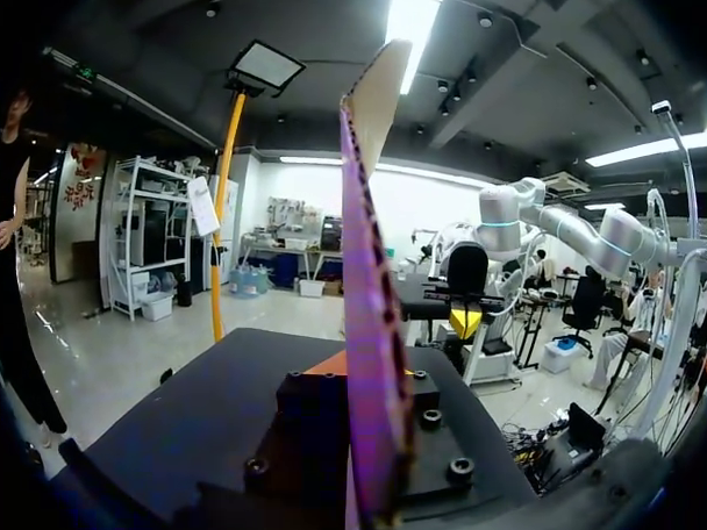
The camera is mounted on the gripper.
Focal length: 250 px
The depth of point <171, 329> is 2.0 m.
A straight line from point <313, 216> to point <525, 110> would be 4.2 m long.
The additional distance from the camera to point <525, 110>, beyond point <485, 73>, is 0.7 m.
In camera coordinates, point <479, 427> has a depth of 0.4 m.
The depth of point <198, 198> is 0.8 m.
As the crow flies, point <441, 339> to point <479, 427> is 1.9 m.
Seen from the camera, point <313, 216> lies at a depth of 4.7 m.
